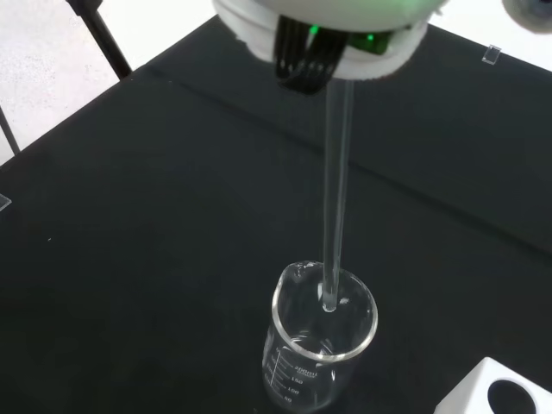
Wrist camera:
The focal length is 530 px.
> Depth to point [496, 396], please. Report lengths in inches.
Its depth is about 12.8 in.
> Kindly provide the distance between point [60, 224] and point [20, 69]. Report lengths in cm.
approx 132.8 cm
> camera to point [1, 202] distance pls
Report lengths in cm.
Depth: 47.4 cm.
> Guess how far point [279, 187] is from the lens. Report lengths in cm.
Roughly 52.9 cm.
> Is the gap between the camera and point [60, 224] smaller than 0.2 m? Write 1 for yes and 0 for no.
0
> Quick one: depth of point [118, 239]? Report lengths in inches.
I'd say 18.2 in.
